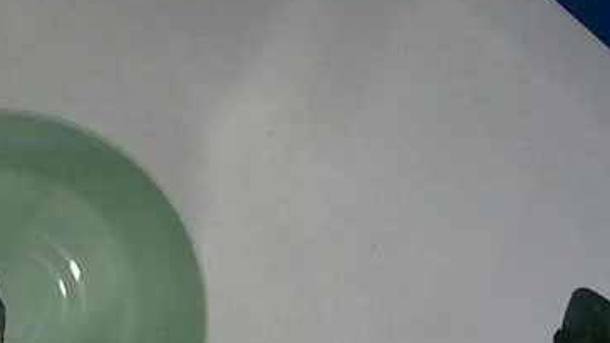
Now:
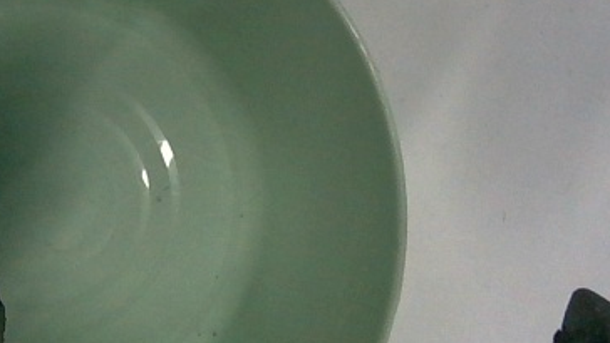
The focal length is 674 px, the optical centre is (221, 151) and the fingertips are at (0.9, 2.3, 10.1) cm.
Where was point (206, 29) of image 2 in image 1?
[96, 195]
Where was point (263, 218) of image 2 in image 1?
[137, 308]
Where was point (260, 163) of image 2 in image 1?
[135, 274]
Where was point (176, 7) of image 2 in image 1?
[77, 183]
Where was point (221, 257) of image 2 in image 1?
[115, 337]
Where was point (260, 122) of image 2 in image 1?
[133, 249]
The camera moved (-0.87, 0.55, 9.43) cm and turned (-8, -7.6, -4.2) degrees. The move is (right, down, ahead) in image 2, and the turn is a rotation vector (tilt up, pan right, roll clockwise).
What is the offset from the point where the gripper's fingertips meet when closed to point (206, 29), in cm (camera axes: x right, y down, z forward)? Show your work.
In image 1: (96, 195)
Lens distortion: small
With the camera's turn undone = (96, 195) rotated by (8, 7.6, 4.2) degrees = (187, 95)
Parallax in y = 95 - 29 = 66 px
Pixels from centre = 95 - 151 = -56 px
Depth = (focal length × move down - pixels from centre × move ahead) / parallax = (674 × 0.55 - (-56) × 9.43) / 66 = (370.7 - (-528.08)) / 66 = 898.78 / 66 = 13.6 cm
Right of the camera = (x - centre x) × depth / focal length = (206 - 221) × 13.6 / 674 = -0.3 cm
Down from the camera = (y - centre y) × depth / focal length = (29 - 151) × 13.6 / 674 = -2.5 cm
From the fingertips = (right, down, depth) - fingertips = (-0.3, -2.5, 13.6) - (0.9, 2.3, 10.1) = (-1.2, -4.8, 3.5) cm
Between the fingers? no
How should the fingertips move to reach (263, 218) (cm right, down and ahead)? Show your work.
In image 1: (137, 308)
Lens distortion: small
With the camera's turn undone = (137, 308) rotated by (8, 7.6, 4.2) degrees = (220, 207)
Parallax in x = 220 - 263 = -43 px
Pixels from centre = 220 - 221 = -1 px
Depth = (focal length × move right - pixels from centre × move ahead) / parallax = (674 × (-0.87) - (-1) × 9.43) / (-43) = (-586.38 - (-9.43)) / (-43) = -576.95 / (-43) = 13.4 cm
Right of the camera = (x - centre x) × depth / focal length = (263 - 221) × 13.4 / 674 = 0.8 cm
Down from the camera = (y - centre y) × depth / focal length = (218 - 151) × 13.4 / 674 = 1.3 cm
From the fingertips = (right, down, depth) - fingertips = (0.8, 1.3, 13.4) - (0.9, 2.3, 10.1) = (-0.1, -1.0, 3.3) cm
Between the fingers? no
